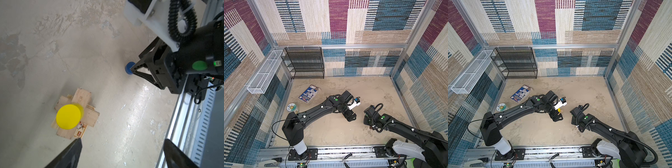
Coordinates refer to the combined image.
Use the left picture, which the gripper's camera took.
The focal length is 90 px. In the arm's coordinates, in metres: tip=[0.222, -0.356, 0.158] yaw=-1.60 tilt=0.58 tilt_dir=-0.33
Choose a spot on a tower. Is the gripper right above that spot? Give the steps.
Tower: at (86, 107)
Going straight down, the gripper lands at: (110, 107)
Offset right in the image ≈ -0.047 m
Offset up in the image ≈ 0.012 m
Image right, in the arm's axes = (cos(yaw), sin(yaw)) = (cos(-1.60), sin(-1.60)) = (-0.029, -1.000)
Image up, in the arm's axes = (-sin(yaw), cos(yaw)) = (1.000, -0.029)
Move = offset right × image right + offset up × image up = -0.047 × (-0.029, -1.000) + 0.012 × (1.000, -0.029) = (0.013, 0.047) m
Target = tip + move = (0.222, -0.356) + (0.013, 0.047) = (0.235, -0.309) m
Distance to move = √(0.013² + 0.047²) = 0.049 m
Lined up (within 0.02 m)? 0.049 ≥ 0.02, so no
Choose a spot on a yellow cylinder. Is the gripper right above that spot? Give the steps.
Yellow cylinder: at (69, 116)
Going straight down, the gripper lands at: (110, 107)
Offset right in the image ≈ -0.061 m
Offset up in the image ≈ 0.010 m, ignoring height (the point only appears below the landing spot because of the viewpoint)
Image right, in the arm's axes = (cos(yaw), sin(yaw)) = (cos(-1.60), sin(-1.60)) = (-0.029, -1.000)
Image up, in the arm's axes = (-sin(yaw), cos(yaw)) = (1.000, -0.029)
Move = offset right × image right + offset up × image up = -0.061 × (-0.029, -1.000) + 0.010 × (1.000, -0.029) = (0.012, 0.061) m
Target = tip + move = (0.222, -0.356) + (0.012, 0.061) = (0.234, -0.295) m
Distance to move = √(0.012² + 0.061²) = 0.062 m
Lined up (within 0.02 m)? 0.062 ≥ 0.02, so no
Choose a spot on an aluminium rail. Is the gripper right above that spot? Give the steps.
Aluminium rail: at (182, 116)
Going straight down, the gripper lands at: (110, 107)
Offset right in the image ≈ 0.218 m
Offset up in the image ≈ -0.033 m
Image right, in the arm's axes = (cos(yaw), sin(yaw)) = (cos(-1.60), sin(-1.60)) = (-0.029, -1.000)
Image up, in the arm's axes = (-sin(yaw), cos(yaw)) = (1.000, -0.029)
Move = offset right × image right + offset up × image up = 0.218 × (-0.029, -1.000) + (-0.033) × (1.000, -0.029) = (-0.039, -0.217) m
Target = tip + move = (0.222, -0.356) + (-0.039, -0.217) = (0.183, -0.573) m
Distance to move = √((-0.039)² + (-0.217)²) = 0.220 m
Lined up (within 0.02 m)? 0.220 ≥ 0.02, so no
